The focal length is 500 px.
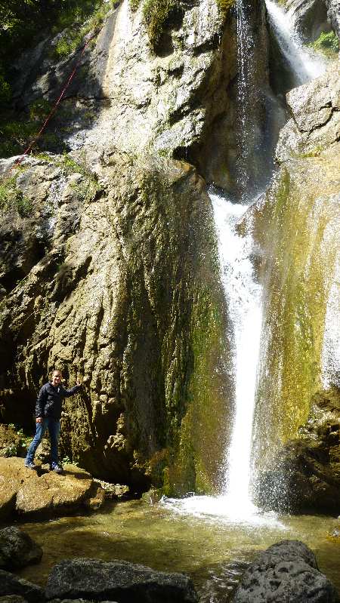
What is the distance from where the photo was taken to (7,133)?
653 inches

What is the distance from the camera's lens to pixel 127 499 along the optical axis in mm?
8391

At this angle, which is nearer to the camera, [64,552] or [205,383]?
[64,552]

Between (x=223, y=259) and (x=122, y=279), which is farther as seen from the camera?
(x=223, y=259)

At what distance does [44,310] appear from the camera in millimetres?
9750

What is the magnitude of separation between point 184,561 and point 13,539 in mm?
1831

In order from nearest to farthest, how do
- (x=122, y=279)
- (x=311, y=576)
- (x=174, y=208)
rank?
(x=311, y=576) < (x=122, y=279) < (x=174, y=208)

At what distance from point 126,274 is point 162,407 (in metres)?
2.54

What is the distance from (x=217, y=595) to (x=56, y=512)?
3.27m

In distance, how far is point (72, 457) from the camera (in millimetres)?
8875

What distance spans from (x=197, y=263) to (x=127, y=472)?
4.57 m

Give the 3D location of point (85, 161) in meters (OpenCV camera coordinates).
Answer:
(-1.99, -3.28, 11.77)

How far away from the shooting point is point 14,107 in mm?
18000

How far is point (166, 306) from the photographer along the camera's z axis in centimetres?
979

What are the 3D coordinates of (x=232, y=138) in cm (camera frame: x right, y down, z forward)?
(192, -502, 1546)

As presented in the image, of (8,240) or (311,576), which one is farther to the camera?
(8,240)

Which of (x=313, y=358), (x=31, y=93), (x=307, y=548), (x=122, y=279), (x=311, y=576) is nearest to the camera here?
(x=311, y=576)

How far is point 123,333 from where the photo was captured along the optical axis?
28.9 feet

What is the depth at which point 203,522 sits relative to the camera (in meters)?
6.97

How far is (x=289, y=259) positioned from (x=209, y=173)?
231 inches

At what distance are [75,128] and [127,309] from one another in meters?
9.57

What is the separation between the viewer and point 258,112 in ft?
53.7

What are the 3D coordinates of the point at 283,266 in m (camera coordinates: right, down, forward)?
(2.20, -0.69, 9.73)
